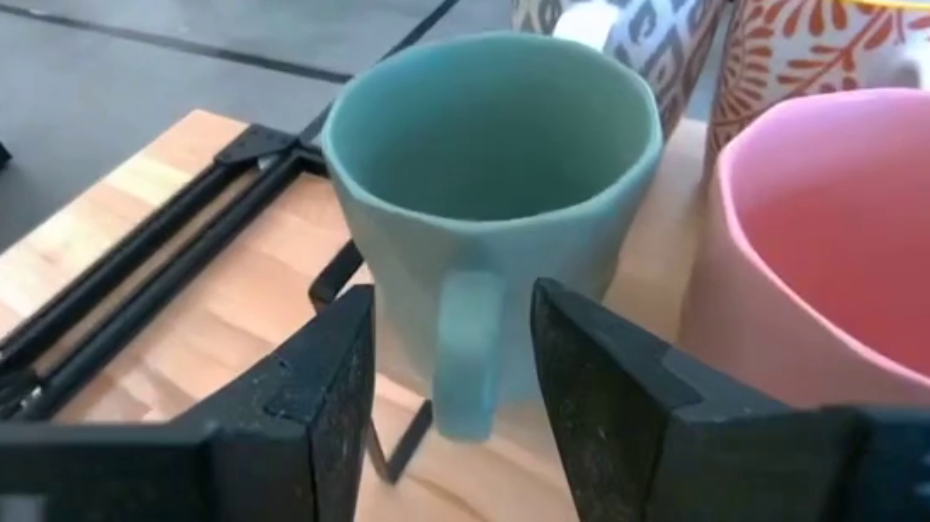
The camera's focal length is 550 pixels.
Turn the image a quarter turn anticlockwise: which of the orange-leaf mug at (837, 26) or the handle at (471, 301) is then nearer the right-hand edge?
the handle
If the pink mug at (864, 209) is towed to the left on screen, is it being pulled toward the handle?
yes
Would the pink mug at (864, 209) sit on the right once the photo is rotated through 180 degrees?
no
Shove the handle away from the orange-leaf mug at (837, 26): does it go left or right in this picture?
left
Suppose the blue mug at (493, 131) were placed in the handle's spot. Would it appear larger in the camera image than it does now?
yes
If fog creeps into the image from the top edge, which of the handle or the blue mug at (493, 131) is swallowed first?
the blue mug
